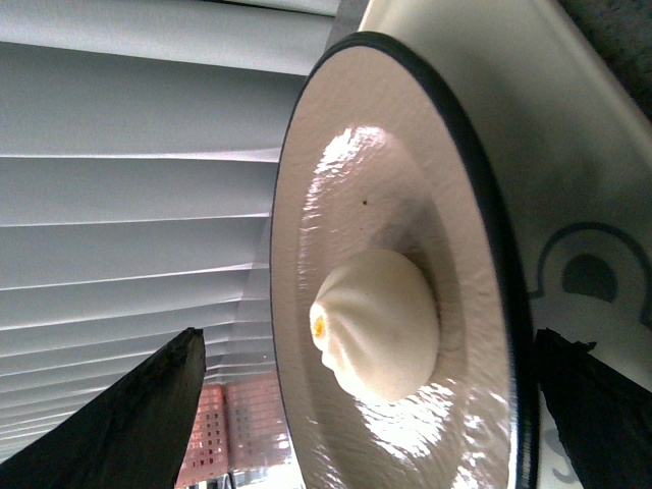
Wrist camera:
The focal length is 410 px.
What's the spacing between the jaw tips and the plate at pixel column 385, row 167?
~8.0 cm
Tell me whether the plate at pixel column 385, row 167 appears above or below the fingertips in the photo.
above
